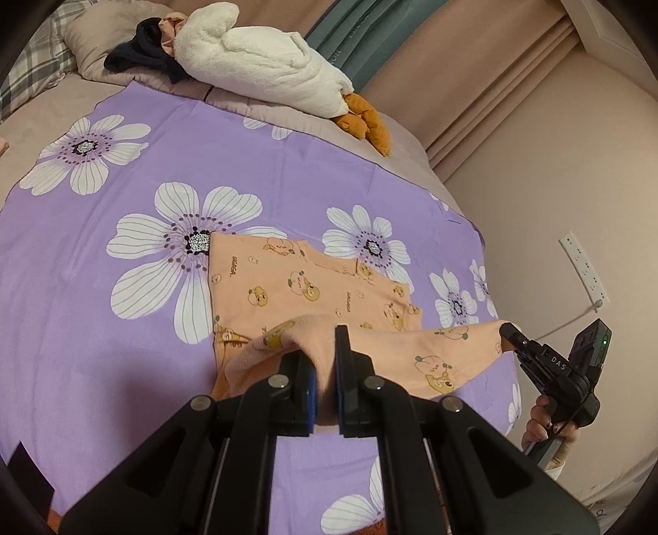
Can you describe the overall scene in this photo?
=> A bed with a purple floral sheet has a small peach garment laid out on it, with black gripper parts reaching in from the bottom and a hand holding another black device at the right. Pillows, a white plush toy with orange feet and some dark fabric sit at the far end of the bed. Beige and teal curtains hang behind it, and a white power strip is on the wall.
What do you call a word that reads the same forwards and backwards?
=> A palindrome
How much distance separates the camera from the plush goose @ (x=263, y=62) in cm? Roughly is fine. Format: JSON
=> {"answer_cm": 40}
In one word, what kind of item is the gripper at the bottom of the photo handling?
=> Clothing
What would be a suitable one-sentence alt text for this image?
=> Black grippers handle a peach printed garment on a bed with a purple floral sheet.
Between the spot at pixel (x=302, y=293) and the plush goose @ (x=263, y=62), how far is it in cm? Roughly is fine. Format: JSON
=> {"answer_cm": 50}
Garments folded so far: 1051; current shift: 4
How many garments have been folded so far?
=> So far, 1051 garments have been folded.
